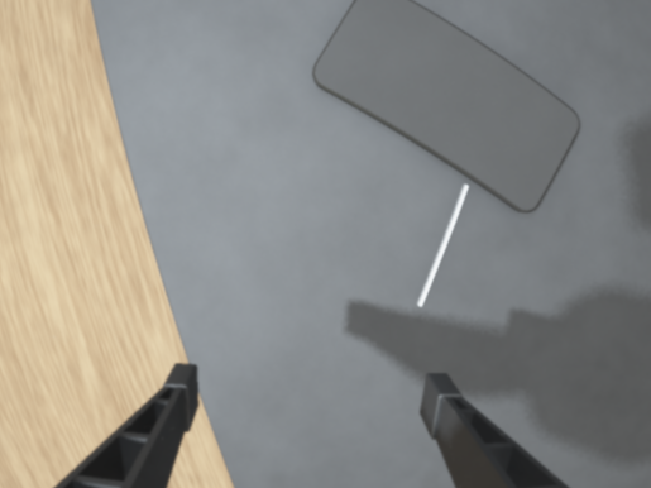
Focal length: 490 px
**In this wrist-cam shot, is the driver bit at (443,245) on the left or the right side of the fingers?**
right

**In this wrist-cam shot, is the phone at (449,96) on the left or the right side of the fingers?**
right

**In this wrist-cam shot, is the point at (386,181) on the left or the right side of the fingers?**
right

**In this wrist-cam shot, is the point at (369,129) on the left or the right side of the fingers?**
right

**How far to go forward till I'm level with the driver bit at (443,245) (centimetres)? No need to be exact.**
approx. 14 centimetres

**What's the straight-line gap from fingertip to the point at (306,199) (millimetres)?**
approx. 155 millimetres

